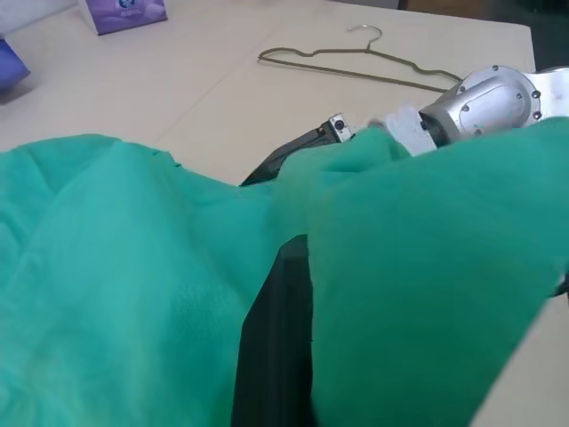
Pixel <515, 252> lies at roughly 0.079 m from the camera.
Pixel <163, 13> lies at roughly 0.581 m from the camera.
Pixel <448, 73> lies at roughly 0.454 m from the camera.
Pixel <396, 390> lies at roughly 0.072 m from the camera.
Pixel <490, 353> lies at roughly 0.074 m from the camera.
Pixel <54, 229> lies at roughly 0.204 m from the camera.
